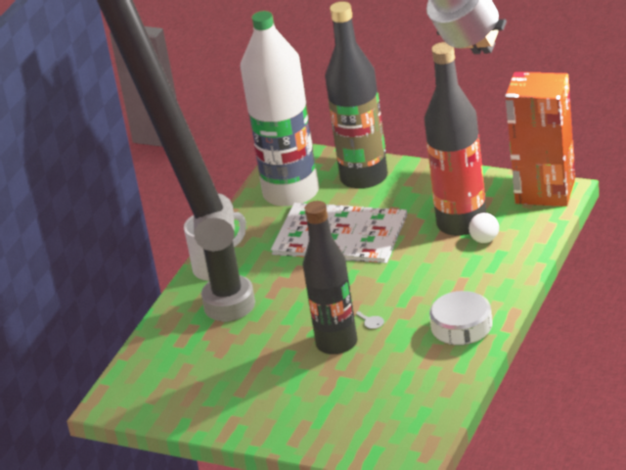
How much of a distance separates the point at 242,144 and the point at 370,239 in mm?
1835

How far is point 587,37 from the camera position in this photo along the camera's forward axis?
5.145 meters

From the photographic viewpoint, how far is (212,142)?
16.348ft

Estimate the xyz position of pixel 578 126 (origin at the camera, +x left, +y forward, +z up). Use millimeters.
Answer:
(-604, 4837, 246)

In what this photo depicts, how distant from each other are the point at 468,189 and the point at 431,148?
8.4cm

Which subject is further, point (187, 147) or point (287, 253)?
point (287, 253)

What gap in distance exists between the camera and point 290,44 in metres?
5.302

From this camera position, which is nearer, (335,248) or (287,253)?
(335,248)

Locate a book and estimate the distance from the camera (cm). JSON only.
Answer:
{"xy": [348, 230], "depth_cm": 318.1}

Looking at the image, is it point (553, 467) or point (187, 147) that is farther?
point (553, 467)

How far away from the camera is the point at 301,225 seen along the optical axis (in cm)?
320.7

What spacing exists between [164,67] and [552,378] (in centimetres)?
126.8

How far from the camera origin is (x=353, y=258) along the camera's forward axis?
3.133 metres

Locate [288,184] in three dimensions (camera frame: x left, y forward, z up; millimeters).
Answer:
(38, 3246, 77)

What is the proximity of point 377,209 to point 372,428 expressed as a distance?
491 millimetres

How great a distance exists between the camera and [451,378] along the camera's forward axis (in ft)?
9.469

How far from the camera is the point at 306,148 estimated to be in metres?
3.232

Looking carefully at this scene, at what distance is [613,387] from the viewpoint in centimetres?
409.2
